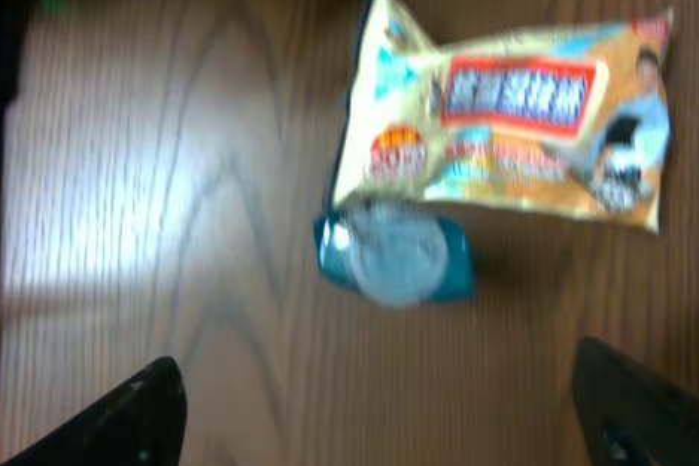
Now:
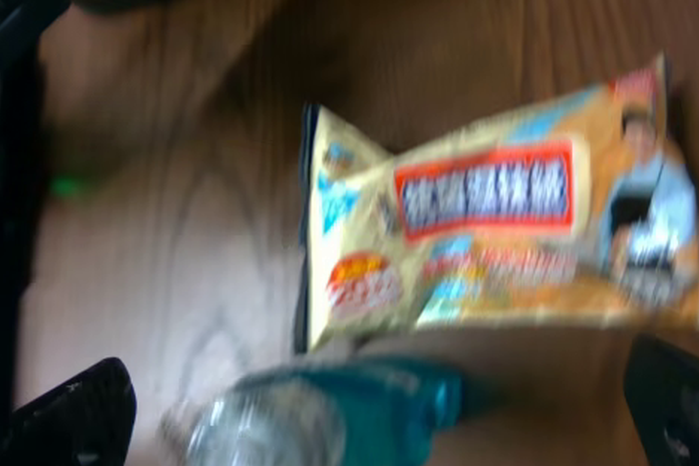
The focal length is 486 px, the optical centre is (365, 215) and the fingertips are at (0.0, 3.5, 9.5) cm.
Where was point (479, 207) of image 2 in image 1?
[509, 106]
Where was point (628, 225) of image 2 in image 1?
[611, 144]
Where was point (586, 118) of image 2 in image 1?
[613, 48]
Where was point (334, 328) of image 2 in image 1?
[366, 188]
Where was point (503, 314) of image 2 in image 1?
[499, 198]
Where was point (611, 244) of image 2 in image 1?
[598, 157]
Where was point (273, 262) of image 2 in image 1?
[292, 122]
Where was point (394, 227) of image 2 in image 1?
[436, 108]
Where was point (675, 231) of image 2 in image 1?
[648, 155]
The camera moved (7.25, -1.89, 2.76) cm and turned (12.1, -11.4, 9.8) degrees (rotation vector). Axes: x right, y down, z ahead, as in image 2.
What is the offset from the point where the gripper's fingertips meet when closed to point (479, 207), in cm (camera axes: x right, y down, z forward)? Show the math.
In image 1: (509, 106)
Lens distortion: small
Corrected for the turn = (509, 106) rotated by (-12.1, 11.4, -9.8) degrees = (602, 174)
Shift in x = 602 - 479 = 123 px
Pixels from centre = 602 - 365 = 237 px
Depth = (focal length × move right - pixels from centre × move ahead) / shift = (486 × 7.25 - 237 × 2.76) / 123 = (3523.5 - 654.12) / 123 = 2869.38 / 123 = 23.3 cm
Right of the camera = (x - centre x) × depth / focal length = (479 - 365) × 23.3 / 486 = 5.5 cm
Down from the camera = (y - centre y) × depth / focal length = (207 - 215) × 23.3 / 486 = -0.4 cm
Offset = (right, down, depth) - fingertips = (5.5, -0.4, 23.3) - (0.0, 3.5, 9.5) = (5.5, -3.9, 13.8) cm
Is that point where the fingertips would close? no
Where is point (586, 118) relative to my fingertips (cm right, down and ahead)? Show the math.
In image 1: (613, 48)
Lens distortion: small
Corrected for the turn = (613, 48) rotated by (-12.1, 11.4, -9.8) degrees = (702, 93)
Shift in x = 702 - 586 = 116 px
Pixels from centre = 702 - 365 = 337 px
Depth = (focal length × move right - pixels from centre × move ahead) / shift = (486 × 7.25 - 337 × 2.76) / 116 = (3523.5 - 930.12) / 116 = 2593.38 / 116 = 22.4 cm
Right of the camera = (x - centre x) × depth / focal length = (586 - 365) × 22.4 / 486 = 10.2 cm
Down from the camera = (y - centre y) × depth / focal length = (118 - 215) × 22.4 / 486 = -4.5 cm
Offset = (right, down, depth) - fingertips = (10.2, -4.5, 22.4) - (0.0, 3.5, 9.5) = (10.2, -8.0, 12.9) cm
Is that point where the fingertips would close? no
